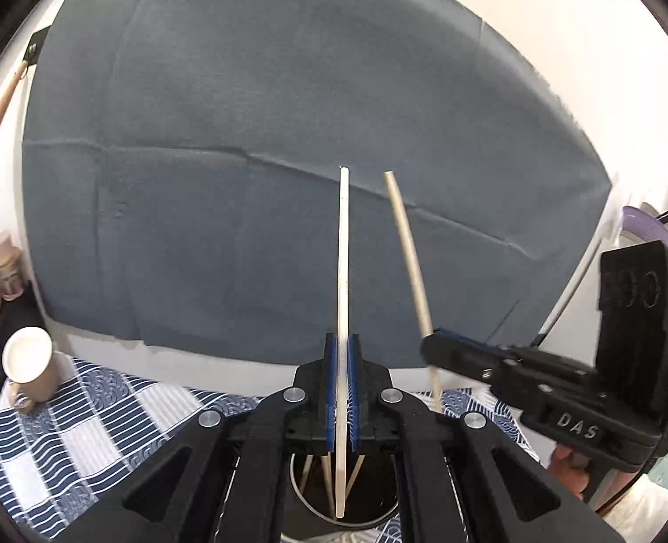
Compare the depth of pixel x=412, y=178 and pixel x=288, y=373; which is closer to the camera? Pixel x=412, y=178
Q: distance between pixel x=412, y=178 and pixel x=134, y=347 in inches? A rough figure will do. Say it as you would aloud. Nineteen inches
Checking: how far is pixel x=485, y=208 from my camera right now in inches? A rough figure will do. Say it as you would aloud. Fourteen inches
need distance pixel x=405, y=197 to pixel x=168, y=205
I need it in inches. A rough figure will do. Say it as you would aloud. Eleven inches
